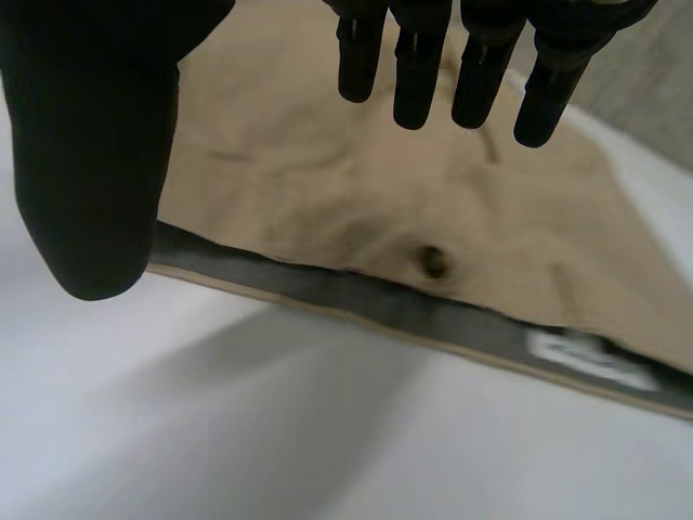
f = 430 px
From where this photo was taken, how far away is pixel (x=190, y=389), in m? Digits only.
=> 0.162
What's the distance from my viewpoint to pixel (x=226, y=411), in m? Digits only.
=> 0.160
Is pixel (x=679, y=98) less than 0.3 m out from the lens?
=> No.
Say how far pixel (x=168, y=428) is from pixel (x=527, y=402). Give it in m. Digits only.
=> 0.156
What is the depth value of pixel (x=117, y=342), in m? Digits only.
=> 0.166
Camera-wise, pixel (x=631, y=75) or pixel (x=168, y=428), which is closer?
=> pixel (x=168, y=428)
